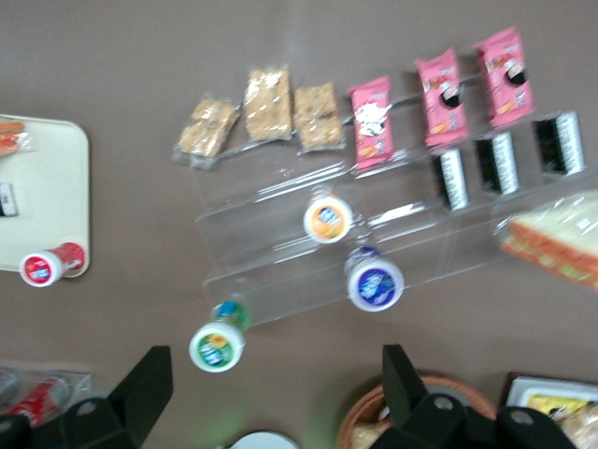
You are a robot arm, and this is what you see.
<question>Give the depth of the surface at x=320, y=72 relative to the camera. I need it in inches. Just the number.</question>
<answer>22.2</answer>
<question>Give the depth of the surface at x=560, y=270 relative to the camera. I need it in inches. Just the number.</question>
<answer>15.8</answer>
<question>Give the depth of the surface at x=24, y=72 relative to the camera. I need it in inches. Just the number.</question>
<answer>22.7</answer>
